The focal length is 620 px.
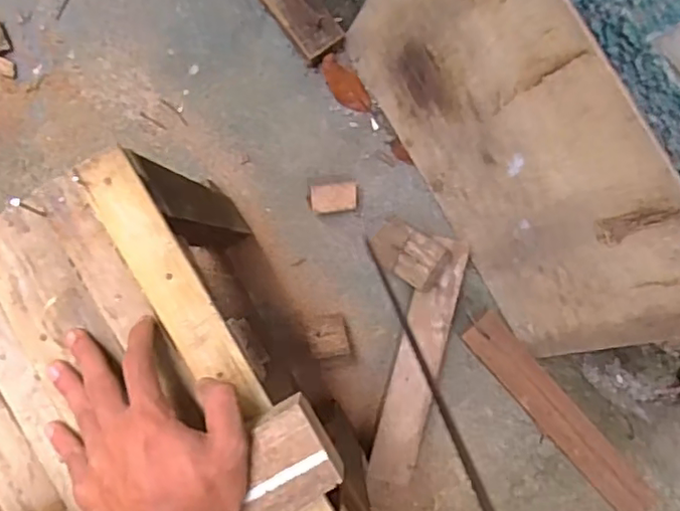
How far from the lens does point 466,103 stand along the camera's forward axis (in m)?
0.71

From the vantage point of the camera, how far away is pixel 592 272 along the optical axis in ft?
2.23

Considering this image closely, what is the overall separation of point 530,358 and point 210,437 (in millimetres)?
540

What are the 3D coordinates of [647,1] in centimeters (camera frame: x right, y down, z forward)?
(25.5, -21.1, 51.2)

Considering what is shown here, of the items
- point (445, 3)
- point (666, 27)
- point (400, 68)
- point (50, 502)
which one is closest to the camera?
point (50, 502)

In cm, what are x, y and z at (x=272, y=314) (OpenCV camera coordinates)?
(-9.0, 7.8, 82.1)

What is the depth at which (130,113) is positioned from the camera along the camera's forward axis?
83.9 cm

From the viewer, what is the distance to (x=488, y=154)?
2.370ft

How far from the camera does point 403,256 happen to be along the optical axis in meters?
0.79

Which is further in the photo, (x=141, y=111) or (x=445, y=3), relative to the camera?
(x=141, y=111)

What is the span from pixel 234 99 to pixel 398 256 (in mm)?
313

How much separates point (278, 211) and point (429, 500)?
44.3cm

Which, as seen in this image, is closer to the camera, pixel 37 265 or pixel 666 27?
pixel 37 265

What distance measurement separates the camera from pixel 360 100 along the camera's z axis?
2.775 ft

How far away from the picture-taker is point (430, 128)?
2.585 ft

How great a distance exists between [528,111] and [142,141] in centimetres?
50.4

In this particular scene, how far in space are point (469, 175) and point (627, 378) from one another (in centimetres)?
37.2

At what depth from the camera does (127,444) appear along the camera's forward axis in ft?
1.23

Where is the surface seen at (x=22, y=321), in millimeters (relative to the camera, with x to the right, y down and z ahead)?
(-226, 47, 439)

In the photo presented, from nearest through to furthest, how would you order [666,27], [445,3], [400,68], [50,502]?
[50,502] → [666,27] → [445,3] → [400,68]

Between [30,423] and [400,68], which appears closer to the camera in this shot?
[30,423]

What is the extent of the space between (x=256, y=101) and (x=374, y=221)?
232 mm

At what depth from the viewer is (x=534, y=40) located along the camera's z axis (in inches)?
23.24
